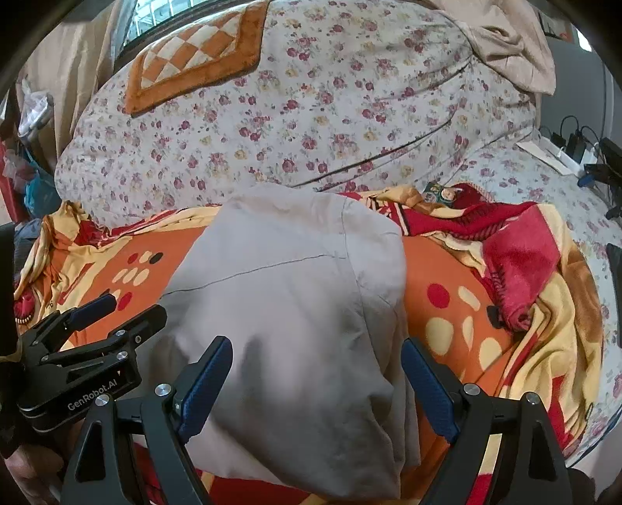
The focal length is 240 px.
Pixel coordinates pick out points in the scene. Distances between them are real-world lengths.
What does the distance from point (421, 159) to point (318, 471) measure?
50.0cm

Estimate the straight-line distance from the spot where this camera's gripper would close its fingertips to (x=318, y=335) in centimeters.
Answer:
0.8

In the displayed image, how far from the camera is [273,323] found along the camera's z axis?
150mm

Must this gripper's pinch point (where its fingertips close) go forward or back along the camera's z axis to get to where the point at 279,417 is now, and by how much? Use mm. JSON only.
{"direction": "back", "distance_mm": 22}

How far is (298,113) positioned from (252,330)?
448 mm

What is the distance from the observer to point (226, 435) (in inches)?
3.93

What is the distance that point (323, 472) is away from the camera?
0.086 m

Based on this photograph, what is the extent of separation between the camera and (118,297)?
28.4cm

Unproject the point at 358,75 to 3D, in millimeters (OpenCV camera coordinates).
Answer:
(97, -426, 374)

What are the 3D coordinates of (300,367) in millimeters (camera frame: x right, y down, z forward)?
(-7, 51, 124)

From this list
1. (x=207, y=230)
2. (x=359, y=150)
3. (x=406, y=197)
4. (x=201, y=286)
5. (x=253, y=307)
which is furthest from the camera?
(x=359, y=150)

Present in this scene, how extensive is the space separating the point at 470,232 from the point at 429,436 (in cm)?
28.4

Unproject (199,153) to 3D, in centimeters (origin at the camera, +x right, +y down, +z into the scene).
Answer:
(-25.0, -26.8, 43.6)

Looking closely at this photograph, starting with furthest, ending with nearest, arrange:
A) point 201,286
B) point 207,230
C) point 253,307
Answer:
point 207,230 > point 201,286 > point 253,307

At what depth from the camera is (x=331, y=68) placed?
1.202ft

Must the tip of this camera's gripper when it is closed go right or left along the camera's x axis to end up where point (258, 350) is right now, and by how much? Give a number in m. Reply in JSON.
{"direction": "left", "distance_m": 0.034}

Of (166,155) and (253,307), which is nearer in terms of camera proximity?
(253,307)

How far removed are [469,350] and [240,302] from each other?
201 millimetres

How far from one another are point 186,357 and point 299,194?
0.195 m

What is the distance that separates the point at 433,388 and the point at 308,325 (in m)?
0.085

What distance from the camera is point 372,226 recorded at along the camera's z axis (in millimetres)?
207

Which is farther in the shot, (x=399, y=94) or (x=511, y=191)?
(x=399, y=94)

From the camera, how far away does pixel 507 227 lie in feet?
0.732

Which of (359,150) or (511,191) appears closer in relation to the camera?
(511,191)

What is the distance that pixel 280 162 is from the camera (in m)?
0.429

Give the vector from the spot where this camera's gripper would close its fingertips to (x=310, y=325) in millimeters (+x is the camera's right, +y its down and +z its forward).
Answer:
(-3, -6, 14)

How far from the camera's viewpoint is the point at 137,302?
27.2 centimetres
